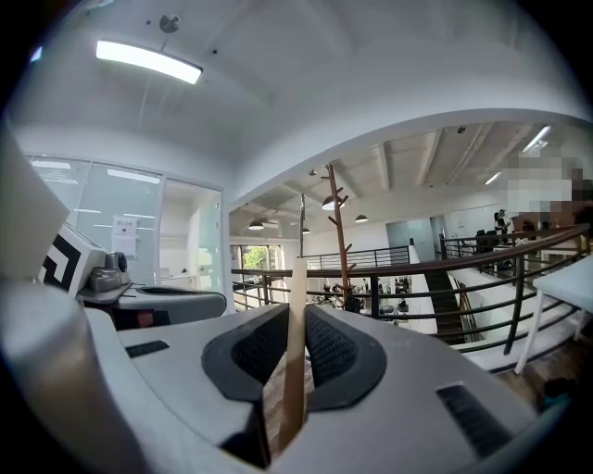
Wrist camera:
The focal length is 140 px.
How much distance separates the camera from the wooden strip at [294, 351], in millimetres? Around 89 millimetres.
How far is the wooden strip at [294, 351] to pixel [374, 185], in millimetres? Looks like 6547 millimetres.
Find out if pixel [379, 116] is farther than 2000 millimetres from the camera No.
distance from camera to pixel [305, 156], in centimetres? It's about 149.7 centimetres away.
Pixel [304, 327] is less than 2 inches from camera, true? No.
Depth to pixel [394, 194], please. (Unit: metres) Roughly 5.387 metres from the viewpoint.
